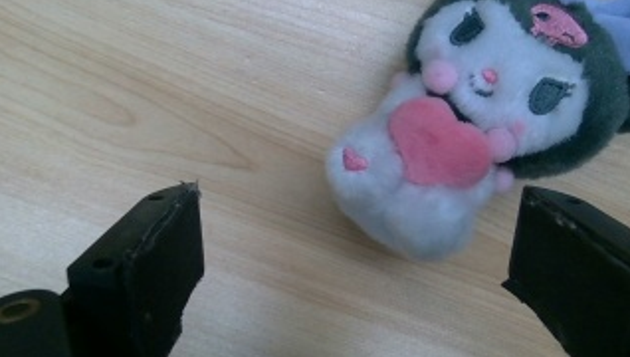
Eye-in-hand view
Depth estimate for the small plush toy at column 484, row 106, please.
130 mm.

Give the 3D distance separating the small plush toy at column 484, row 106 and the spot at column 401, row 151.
29 mm.

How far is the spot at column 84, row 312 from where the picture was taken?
66 mm.

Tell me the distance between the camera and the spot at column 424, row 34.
137 mm.

